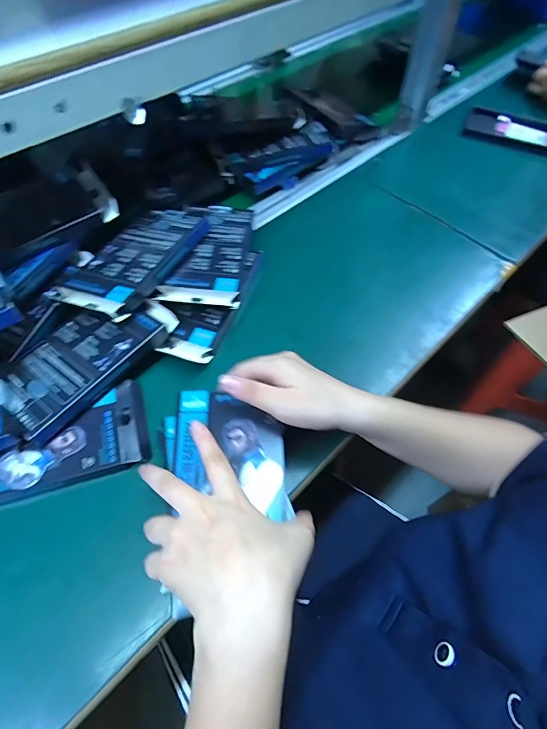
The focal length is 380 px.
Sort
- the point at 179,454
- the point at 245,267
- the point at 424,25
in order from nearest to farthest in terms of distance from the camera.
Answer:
1. the point at 179,454
2. the point at 245,267
3. the point at 424,25

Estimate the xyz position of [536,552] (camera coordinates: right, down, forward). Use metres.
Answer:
(0.153, 0.110, 0.217)

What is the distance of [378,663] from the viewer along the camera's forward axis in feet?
0.725

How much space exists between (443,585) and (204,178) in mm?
541

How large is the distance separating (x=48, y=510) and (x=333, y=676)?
0.266 meters

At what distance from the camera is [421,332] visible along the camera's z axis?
45.3 cm

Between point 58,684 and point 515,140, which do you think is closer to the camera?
point 58,684

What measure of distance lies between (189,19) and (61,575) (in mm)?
495

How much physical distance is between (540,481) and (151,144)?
1.954 feet

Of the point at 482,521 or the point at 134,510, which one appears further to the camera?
the point at 134,510

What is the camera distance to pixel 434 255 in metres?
0.532

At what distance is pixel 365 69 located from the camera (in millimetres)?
916

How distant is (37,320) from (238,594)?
1.177ft

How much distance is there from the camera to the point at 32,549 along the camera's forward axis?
0.328 metres

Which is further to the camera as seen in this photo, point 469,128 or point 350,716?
point 469,128

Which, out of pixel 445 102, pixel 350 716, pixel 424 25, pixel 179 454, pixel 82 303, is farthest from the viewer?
pixel 445 102

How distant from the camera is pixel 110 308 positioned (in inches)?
15.33

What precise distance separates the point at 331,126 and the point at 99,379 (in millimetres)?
548

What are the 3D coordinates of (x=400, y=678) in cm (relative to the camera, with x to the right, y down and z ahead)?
(7.0, 17.5, 20.6)

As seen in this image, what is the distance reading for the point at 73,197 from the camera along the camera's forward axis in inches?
17.40

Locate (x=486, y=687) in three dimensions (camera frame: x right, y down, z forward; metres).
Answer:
(0.099, 0.150, 0.171)

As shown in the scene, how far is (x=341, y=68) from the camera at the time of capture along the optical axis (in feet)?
3.192

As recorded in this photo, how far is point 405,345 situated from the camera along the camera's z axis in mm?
444
